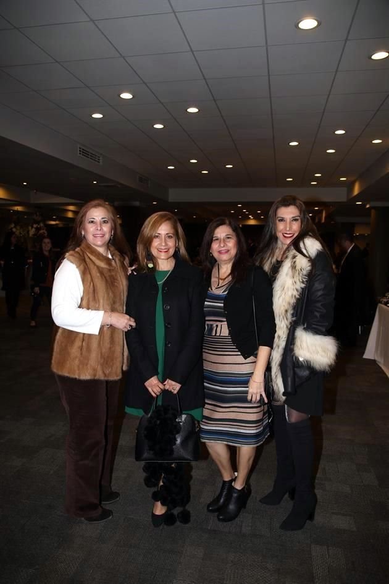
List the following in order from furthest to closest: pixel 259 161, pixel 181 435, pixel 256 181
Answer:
1. pixel 256 181
2. pixel 259 161
3. pixel 181 435

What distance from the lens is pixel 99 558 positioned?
210cm

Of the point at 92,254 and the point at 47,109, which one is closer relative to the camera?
the point at 92,254

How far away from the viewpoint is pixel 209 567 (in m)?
2.05

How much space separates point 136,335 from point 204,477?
1.34m

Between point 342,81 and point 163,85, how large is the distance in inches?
80.7

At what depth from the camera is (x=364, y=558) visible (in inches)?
83.6

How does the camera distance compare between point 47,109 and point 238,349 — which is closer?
point 238,349

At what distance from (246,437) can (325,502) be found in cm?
85

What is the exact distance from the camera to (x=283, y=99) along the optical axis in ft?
17.7

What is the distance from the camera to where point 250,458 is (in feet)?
7.79

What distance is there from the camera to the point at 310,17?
11.3ft

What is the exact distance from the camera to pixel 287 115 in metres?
6.04

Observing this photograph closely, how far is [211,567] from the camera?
206cm

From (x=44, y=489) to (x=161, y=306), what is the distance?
1550 mm

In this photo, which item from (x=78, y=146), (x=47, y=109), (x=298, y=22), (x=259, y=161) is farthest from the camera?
(x=259, y=161)

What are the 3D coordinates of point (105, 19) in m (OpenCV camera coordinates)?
(-0.74, -2.27, 3.53)

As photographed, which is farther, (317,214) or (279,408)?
(317,214)

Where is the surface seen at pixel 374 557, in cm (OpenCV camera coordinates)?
(91, 134, 213)

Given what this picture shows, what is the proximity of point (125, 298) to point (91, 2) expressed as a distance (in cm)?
246

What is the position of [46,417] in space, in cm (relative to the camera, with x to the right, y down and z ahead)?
(-138, 117, 394)

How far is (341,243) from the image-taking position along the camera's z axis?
7051mm

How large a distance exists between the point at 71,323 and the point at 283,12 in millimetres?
2996
